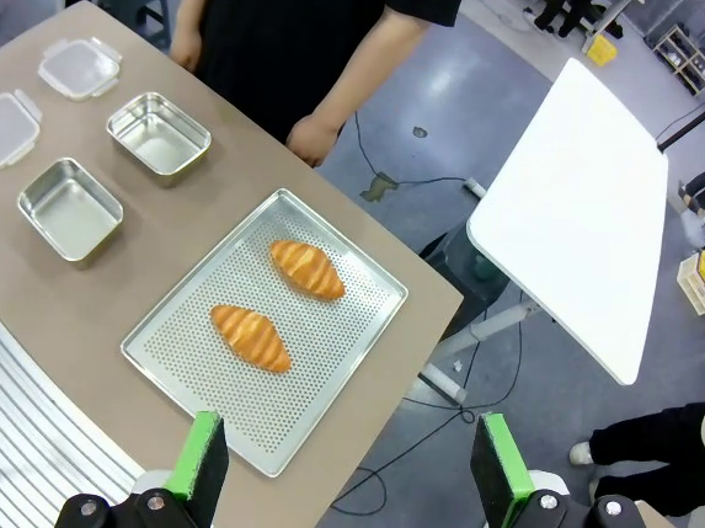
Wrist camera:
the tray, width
I'd say 30.9 centimetres.
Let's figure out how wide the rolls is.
That'd be about 7.1 centimetres.
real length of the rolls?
I'd say 14.1 centimetres.
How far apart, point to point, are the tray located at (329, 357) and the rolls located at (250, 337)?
I get 14.2 centimetres.
